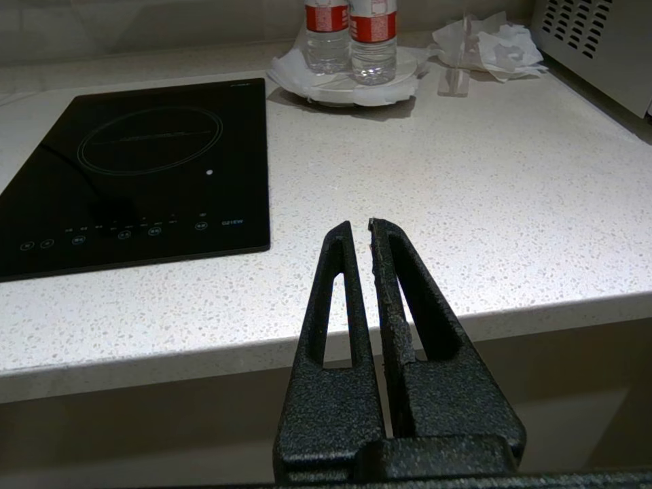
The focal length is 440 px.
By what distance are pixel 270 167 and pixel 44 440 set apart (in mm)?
367

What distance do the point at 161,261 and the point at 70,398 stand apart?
143 millimetres

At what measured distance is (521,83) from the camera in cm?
67.3

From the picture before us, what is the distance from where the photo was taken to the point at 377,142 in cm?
55.6

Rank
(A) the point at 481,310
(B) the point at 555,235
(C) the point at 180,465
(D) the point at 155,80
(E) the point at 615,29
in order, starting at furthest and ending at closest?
(D) the point at 155,80 > (E) the point at 615,29 > (C) the point at 180,465 > (B) the point at 555,235 > (A) the point at 481,310

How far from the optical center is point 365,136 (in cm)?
56.9

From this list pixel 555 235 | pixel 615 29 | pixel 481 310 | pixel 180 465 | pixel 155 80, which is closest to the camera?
pixel 481 310

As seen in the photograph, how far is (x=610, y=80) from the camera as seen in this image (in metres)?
0.572

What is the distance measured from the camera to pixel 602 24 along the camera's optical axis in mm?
576

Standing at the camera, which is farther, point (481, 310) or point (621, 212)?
point (621, 212)

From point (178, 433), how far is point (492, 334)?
0.334 metres

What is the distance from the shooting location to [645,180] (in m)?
0.472

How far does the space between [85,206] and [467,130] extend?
46.7 cm

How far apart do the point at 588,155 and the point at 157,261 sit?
0.495 m

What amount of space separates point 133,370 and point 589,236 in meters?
0.420

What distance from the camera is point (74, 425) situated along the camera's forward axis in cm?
42.1

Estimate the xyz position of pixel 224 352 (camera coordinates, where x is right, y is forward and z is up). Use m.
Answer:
(-0.080, 0.343, -0.084)

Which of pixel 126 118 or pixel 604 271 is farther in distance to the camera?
pixel 126 118

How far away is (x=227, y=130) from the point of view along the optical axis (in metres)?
0.590

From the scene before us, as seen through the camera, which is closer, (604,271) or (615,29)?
(604,271)

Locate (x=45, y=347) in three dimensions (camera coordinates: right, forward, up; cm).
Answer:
(-22.1, 34.5, -8.1)

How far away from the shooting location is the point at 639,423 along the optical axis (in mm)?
561

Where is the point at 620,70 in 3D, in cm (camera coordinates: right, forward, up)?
(37.8, 55.2, 22.3)
